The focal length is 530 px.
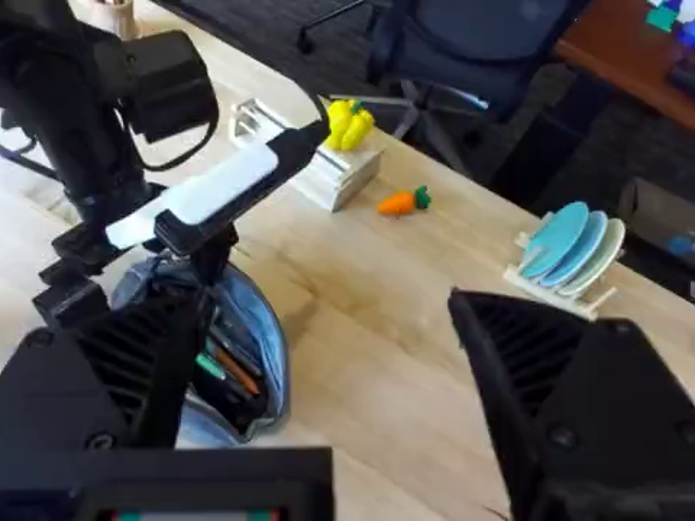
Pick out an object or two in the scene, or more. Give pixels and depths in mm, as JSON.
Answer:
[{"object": "orange carrot toy", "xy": [403, 201], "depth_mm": 719}, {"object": "white block", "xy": [342, 171], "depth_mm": 692}, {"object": "bag", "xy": [255, 326], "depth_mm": 521}]

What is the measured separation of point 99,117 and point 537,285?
21.63 inches

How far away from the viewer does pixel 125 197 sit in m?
0.398

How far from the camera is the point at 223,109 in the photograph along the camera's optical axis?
77.6cm

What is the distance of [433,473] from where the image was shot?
21.63 inches

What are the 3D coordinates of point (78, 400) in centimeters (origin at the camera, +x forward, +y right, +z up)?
(11.7, -6.0, -3.1)

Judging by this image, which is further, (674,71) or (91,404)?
(674,71)

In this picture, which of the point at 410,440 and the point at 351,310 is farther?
the point at 351,310

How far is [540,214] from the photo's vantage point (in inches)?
80.09

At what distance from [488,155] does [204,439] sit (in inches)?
72.87

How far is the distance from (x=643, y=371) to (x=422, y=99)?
6.264 ft

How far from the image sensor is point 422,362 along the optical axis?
61.7 centimetres

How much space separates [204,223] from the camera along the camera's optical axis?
312 millimetres

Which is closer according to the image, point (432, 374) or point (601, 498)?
point (601, 498)

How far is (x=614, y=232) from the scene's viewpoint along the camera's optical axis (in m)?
0.647

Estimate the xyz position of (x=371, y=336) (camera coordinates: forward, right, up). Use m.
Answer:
(0.620, 0.027, -0.089)

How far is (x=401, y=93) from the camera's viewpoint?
2021 millimetres

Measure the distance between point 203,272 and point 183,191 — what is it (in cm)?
18.5
